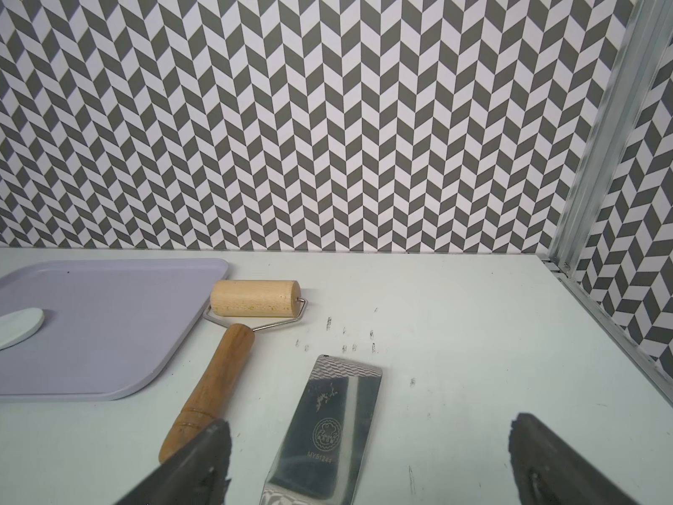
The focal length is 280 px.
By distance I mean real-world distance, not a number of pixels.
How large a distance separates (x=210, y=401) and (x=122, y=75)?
16.91 inches

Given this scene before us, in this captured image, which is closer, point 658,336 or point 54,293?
point 658,336

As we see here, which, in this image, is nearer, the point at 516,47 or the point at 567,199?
the point at 516,47

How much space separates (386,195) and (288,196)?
0.159 meters

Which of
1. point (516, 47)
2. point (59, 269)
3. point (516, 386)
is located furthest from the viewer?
point (59, 269)

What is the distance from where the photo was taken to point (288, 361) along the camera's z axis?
0.286m

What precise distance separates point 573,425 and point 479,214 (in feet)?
0.985

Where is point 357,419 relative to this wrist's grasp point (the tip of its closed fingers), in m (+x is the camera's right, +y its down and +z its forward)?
(0.010, 0.074, 0.135)

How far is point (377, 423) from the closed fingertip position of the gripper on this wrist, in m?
0.158

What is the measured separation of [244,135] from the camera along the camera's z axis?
0.430 meters

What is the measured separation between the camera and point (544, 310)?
35.3 cm

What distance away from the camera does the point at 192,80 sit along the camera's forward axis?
401mm

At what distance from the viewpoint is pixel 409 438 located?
21.7 centimetres

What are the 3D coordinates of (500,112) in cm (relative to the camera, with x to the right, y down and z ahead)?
(22.7, -18.0, 39.0)

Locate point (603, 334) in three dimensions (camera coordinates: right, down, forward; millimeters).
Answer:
(310, 89, 317)

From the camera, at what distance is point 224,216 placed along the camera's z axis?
49.0cm

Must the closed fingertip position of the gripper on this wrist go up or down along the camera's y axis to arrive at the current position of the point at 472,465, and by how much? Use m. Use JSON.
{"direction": "down", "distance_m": 0.092}

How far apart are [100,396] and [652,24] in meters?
0.674

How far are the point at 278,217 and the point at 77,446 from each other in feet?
1.124

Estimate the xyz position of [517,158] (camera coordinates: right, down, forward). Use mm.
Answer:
(268, -129, 414)

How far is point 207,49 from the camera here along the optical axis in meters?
0.383

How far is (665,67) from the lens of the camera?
31.3cm

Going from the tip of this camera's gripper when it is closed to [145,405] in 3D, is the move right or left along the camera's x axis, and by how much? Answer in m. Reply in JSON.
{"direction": "left", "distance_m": 0.175}

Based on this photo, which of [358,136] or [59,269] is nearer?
[358,136]

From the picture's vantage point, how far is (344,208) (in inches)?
18.39

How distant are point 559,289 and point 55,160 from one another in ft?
2.589

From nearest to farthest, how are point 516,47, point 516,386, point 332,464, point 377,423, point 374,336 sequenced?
point 332,464 → point 377,423 → point 516,386 → point 374,336 → point 516,47
